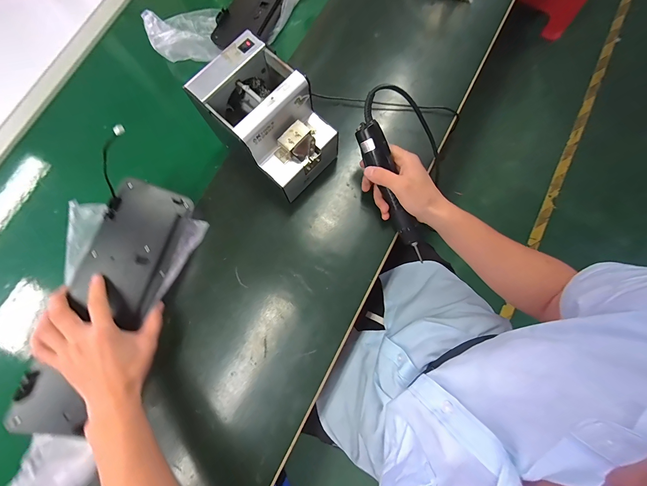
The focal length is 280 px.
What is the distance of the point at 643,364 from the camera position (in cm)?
20.6

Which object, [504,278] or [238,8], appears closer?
[504,278]

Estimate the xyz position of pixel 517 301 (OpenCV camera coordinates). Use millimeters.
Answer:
(308, 93, 445)

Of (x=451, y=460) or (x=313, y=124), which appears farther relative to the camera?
(x=313, y=124)

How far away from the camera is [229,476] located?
1.366 feet

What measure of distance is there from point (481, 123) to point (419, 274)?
1.065 meters

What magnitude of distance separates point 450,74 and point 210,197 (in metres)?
0.510

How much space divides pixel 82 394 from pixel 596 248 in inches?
59.04

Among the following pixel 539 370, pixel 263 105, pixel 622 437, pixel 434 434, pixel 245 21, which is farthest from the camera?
pixel 245 21

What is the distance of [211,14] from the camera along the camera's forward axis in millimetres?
572

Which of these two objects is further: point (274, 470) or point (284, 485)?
point (284, 485)

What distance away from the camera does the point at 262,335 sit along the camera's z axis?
0.459 meters

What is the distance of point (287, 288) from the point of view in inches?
18.56

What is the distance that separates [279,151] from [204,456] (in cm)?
47.8

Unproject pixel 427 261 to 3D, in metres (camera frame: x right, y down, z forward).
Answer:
(0.222, 0.040, 0.600)

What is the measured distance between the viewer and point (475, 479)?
233 mm

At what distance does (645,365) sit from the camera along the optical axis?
20.5 centimetres

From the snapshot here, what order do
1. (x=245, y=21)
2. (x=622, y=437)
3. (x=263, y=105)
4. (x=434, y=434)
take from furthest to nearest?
(x=245, y=21)
(x=263, y=105)
(x=434, y=434)
(x=622, y=437)

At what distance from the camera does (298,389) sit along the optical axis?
17.37 inches

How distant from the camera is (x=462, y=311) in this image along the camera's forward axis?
19.75 inches

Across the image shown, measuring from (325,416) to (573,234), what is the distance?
142.8 centimetres

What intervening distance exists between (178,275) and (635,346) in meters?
0.533

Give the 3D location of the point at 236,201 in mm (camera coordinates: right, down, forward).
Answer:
(-154, -72, 495)
